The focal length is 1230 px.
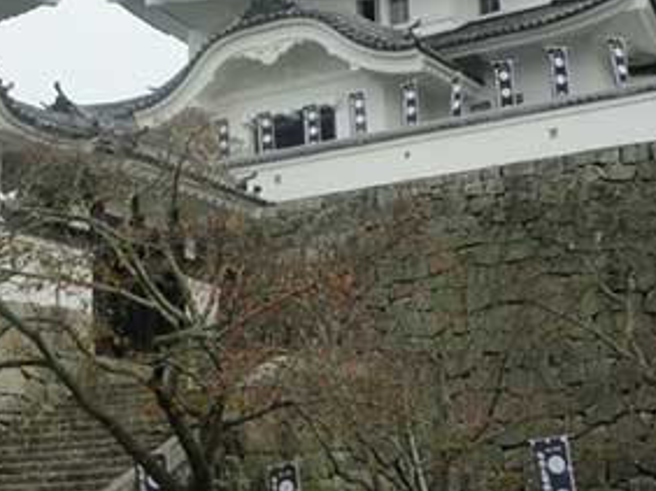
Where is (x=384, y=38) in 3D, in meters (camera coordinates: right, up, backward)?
(0.87, 3.15, -18.68)

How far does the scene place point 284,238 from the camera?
16.4 metres

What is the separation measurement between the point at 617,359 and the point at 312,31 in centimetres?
711

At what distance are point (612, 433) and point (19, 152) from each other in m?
7.85

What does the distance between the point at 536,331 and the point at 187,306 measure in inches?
242

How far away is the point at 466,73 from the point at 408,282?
520 centimetres

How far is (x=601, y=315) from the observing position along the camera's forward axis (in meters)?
15.0

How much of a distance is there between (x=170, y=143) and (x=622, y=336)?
5.63m

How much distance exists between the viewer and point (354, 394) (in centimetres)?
1125

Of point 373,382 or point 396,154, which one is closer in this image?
point 373,382

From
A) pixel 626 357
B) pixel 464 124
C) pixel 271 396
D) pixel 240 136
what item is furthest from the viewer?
pixel 240 136

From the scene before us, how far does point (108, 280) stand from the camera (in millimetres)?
12567

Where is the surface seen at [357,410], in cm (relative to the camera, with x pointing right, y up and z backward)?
(25, -146, -1127)

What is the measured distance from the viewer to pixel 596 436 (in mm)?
14667

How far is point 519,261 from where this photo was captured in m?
15.8

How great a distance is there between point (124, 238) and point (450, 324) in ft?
21.1

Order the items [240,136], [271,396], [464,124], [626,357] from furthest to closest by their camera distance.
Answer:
[240,136], [464,124], [626,357], [271,396]

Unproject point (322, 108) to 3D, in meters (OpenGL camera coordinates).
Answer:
(-0.09, 2.18, -19.58)

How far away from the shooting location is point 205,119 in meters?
13.8

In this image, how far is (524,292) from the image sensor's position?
612 inches

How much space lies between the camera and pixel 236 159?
18.3m

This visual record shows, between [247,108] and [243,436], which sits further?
[247,108]
